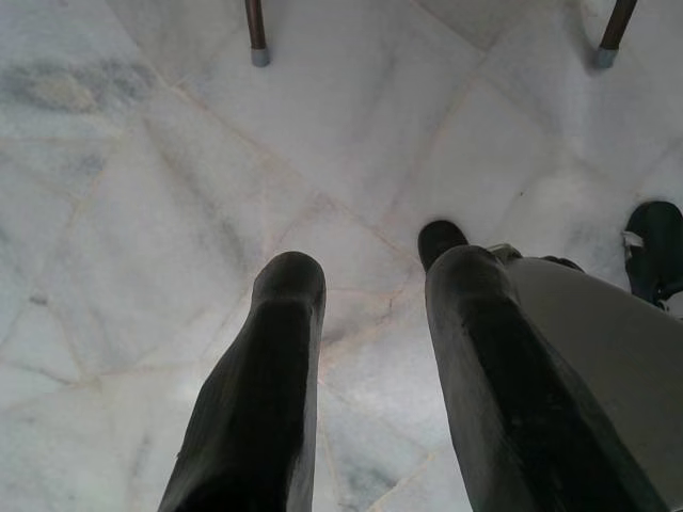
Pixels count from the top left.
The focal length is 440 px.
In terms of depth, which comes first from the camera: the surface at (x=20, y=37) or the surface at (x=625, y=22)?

The surface at (x=625, y=22).

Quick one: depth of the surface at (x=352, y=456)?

About 66.1 centimeters.

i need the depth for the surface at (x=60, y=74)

About 65.2 centimeters.

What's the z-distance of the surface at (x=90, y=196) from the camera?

About 66.3 centimeters.

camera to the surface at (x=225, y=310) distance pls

About 65.6 centimeters.

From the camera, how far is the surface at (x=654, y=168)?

About 56.6 centimeters.

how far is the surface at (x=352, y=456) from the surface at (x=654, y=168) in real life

About 58.2 centimeters.

